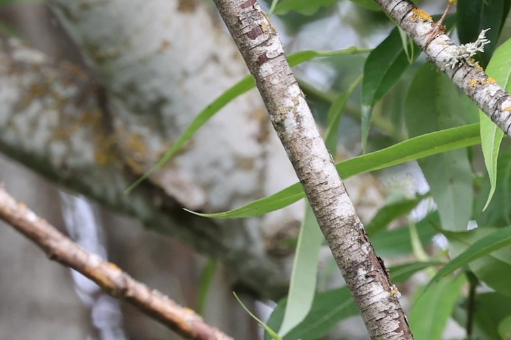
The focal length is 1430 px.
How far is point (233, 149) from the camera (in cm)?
132.5
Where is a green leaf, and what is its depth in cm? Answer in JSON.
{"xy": [367, 165], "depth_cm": 87.8}
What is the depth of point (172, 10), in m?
1.324
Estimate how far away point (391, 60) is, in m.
0.975
